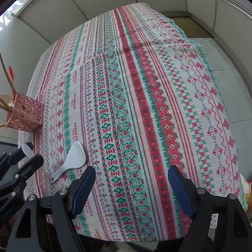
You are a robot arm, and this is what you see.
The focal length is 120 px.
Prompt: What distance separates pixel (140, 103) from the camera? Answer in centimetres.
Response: 19.3cm

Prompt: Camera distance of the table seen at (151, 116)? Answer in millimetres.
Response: 182mm

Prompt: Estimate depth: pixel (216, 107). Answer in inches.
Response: 5.9in

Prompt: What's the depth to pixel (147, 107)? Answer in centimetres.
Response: 18.7cm

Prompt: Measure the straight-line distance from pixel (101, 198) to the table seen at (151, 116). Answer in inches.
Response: 6.4in

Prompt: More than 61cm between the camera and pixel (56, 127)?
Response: No

